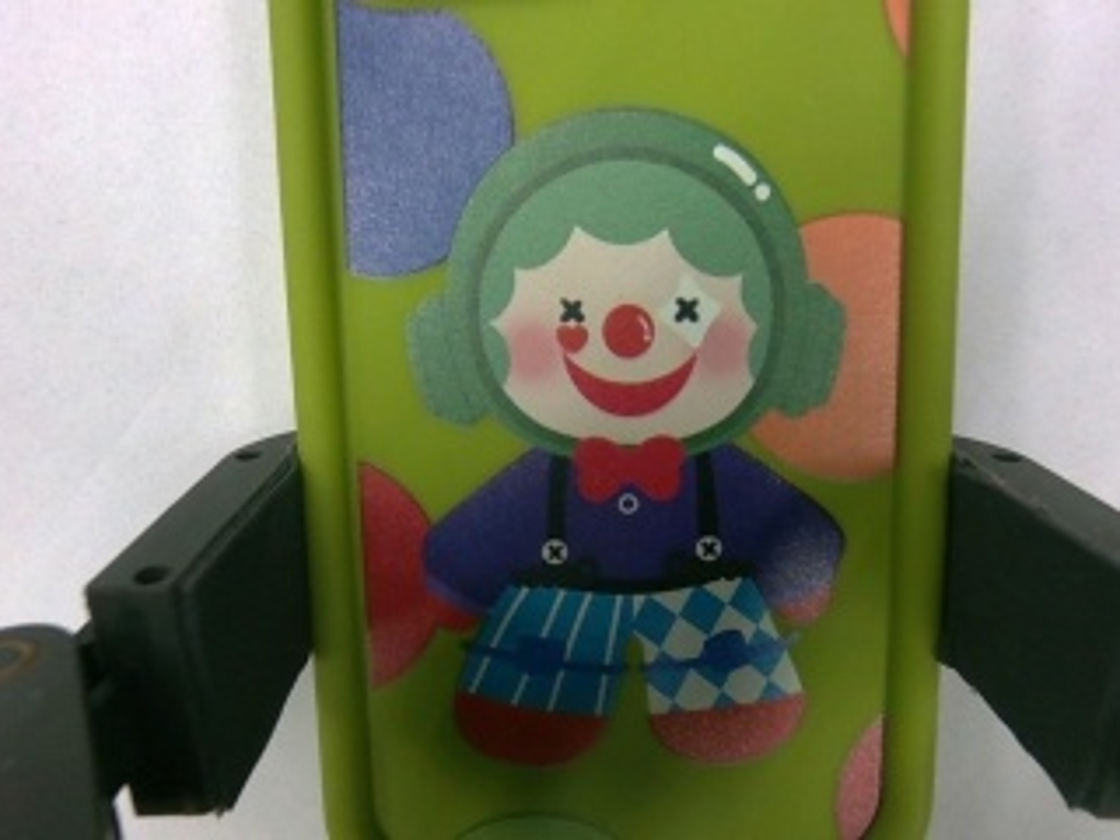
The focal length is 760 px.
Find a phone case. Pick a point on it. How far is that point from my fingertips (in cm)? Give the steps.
Where the fingertips would meet: at (622, 463), depth ≈ 11.2 cm
Phone case: at (621, 190), depth ≈ 7.4 cm
Ahead = object depth − fingertip depth = 7.4 − 11.2 = -3.8 cm
Right of the fingertips ≈ -0.4 cm
Down from the fingertips ≈ -2.9 cm
Straight-line distance = √(ahead² + right² + down²) = √((-3.8)² + (-0.4)² + (-2.9)²) = 4.8 cm
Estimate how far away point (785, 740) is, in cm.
8.3
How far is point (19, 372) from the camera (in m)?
0.101
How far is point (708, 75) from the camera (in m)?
0.072
